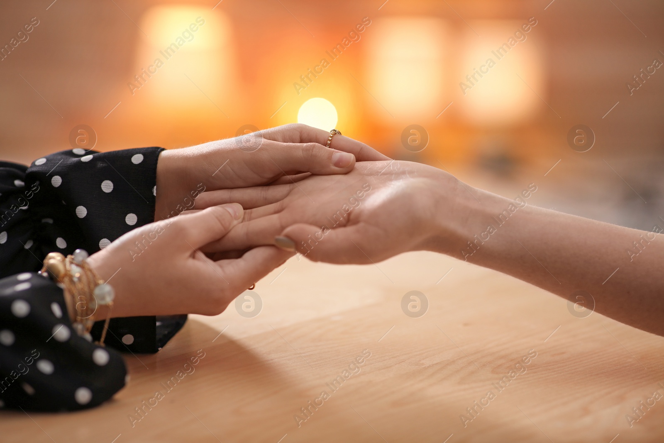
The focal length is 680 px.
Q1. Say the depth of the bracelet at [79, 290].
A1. The bracelet at [79, 290] lies at roughly 42.0 cm from the camera.

